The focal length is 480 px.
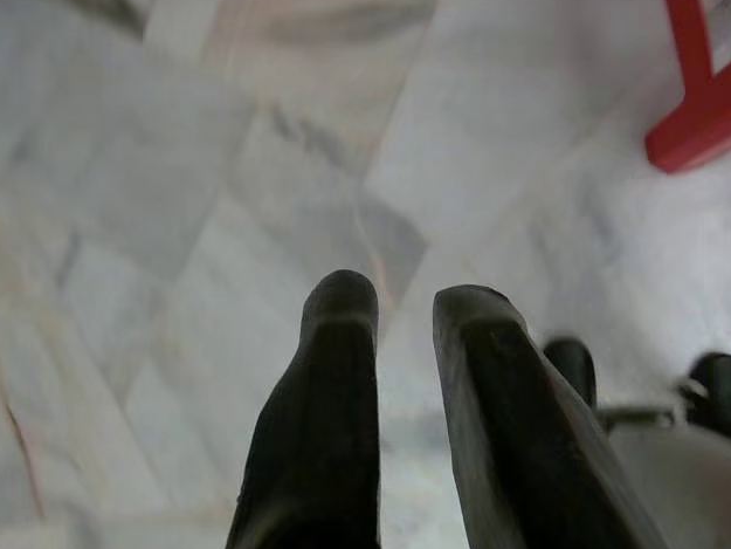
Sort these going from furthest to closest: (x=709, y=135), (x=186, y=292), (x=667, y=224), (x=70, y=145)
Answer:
(x=70, y=145) > (x=186, y=292) > (x=667, y=224) > (x=709, y=135)

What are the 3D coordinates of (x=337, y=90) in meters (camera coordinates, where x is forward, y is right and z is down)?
(0.688, -0.041, -0.266)

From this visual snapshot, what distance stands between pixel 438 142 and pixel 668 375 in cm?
42.8

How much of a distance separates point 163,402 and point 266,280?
262mm

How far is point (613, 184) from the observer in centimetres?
61.5

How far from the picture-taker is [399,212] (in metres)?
0.666

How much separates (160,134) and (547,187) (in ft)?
2.039

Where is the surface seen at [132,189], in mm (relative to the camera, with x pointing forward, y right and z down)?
(808, -395, -145)

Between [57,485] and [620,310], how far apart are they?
3.038 feet

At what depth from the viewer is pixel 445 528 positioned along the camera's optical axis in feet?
2.140

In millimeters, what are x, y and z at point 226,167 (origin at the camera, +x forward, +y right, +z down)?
(735, -215, -164)

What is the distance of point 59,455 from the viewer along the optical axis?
31.77 inches

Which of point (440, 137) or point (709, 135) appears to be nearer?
point (709, 135)

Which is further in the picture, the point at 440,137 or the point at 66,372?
the point at 66,372

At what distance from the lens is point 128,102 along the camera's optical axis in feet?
2.714

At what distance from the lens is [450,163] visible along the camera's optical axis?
65.5 centimetres

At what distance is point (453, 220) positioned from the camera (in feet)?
2.139

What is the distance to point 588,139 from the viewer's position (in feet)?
2.038

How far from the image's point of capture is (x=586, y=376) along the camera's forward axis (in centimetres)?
60.9

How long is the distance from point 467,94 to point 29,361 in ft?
2.761

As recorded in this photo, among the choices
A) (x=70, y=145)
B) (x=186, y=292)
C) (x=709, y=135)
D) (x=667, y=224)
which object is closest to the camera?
(x=709, y=135)

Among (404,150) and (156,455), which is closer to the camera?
(404,150)

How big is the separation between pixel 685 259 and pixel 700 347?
0.113m
